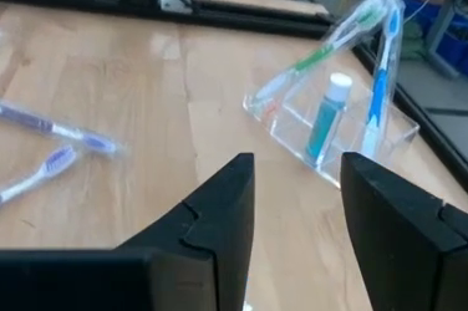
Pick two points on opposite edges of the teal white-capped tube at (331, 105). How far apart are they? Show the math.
Actual size ≈ 9.9 cm
Edge pixels: (313, 161), (343, 73)
Size in the image = √((343 − 313)² + (161 − 73)²) = 93 px
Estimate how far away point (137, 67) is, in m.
0.50
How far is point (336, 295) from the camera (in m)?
0.30
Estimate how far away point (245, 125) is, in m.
0.46
